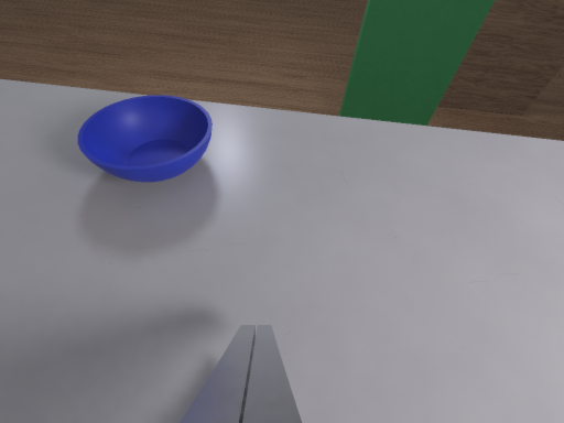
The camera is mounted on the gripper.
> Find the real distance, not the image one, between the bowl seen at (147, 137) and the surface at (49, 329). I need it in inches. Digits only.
6.0
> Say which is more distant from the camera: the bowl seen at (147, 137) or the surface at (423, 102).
surface at (423, 102)
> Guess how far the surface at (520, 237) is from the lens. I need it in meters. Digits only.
0.199
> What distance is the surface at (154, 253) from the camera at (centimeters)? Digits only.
17.1
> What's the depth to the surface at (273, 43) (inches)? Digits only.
80.7
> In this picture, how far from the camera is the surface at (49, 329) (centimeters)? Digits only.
14.0
